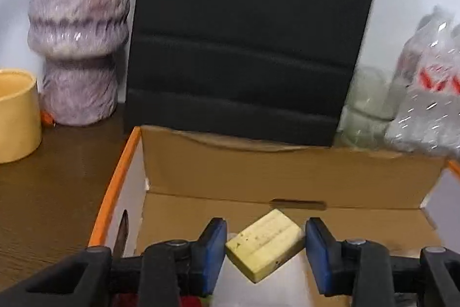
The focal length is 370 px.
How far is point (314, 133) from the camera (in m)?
0.443
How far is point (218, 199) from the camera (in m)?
0.357
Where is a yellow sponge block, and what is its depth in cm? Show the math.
Location: (273, 238)
Opposite edges: (236, 266), (295, 223)
Span in pixels = √((295 - 236)² + (266 - 223)²) = 73 px
Physical span ≈ 2.8 cm
Depth = focal length · physical span / span in pixels = 370 · 2.8 / 73 = 14.2 cm
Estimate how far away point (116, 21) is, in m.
0.395
